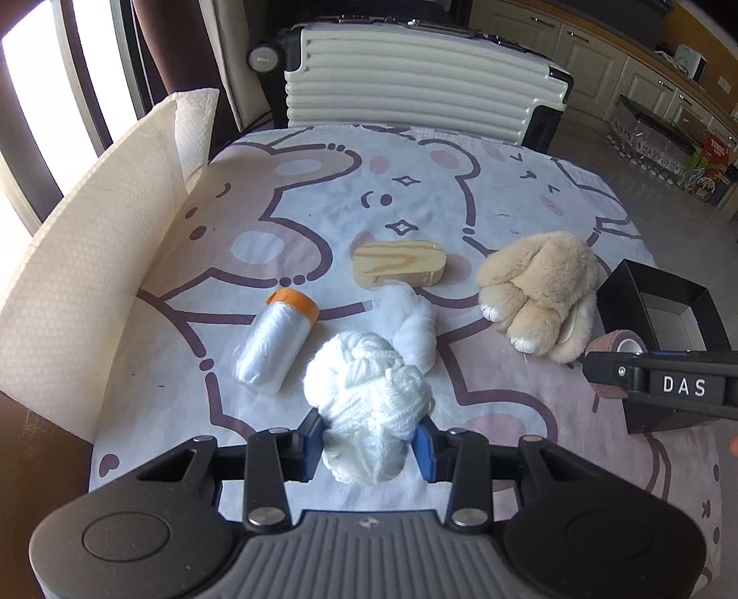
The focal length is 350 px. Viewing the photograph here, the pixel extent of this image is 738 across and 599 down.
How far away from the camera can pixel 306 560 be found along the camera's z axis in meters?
0.050

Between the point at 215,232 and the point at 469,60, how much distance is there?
1.511 ft

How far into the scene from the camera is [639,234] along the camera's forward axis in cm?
44.7

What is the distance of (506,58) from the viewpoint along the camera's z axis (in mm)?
378

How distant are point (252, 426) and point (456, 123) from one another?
0.558 meters

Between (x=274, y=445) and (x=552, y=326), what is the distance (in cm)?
27.1

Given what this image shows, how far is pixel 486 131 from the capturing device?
50.6cm

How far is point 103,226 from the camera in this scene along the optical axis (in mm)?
252

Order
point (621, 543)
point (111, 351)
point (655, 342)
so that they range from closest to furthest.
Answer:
point (621, 543) < point (655, 342) < point (111, 351)

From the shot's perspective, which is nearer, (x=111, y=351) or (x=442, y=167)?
(x=111, y=351)

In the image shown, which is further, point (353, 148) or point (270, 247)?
point (353, 148)

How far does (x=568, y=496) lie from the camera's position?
0.201 ft

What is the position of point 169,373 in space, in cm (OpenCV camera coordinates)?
(-19.0, 3.4, 29.0)

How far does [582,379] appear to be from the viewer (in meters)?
0.299

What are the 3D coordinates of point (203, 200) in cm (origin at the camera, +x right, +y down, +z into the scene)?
(-22.8, -19.0, 41.4)

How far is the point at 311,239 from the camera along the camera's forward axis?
369 millimetres

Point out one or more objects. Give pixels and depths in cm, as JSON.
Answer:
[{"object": "white yarn ball", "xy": [369, 392], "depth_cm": 13.3}, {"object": "white ribbed suitcase", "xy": [415, 79], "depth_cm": 43.1}, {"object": "cream padded panel", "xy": [88, 277], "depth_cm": 24.2}, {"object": "cartoon tablecloth", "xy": [323, 194], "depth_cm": 41.3}]

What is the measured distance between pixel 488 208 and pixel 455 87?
235 mm
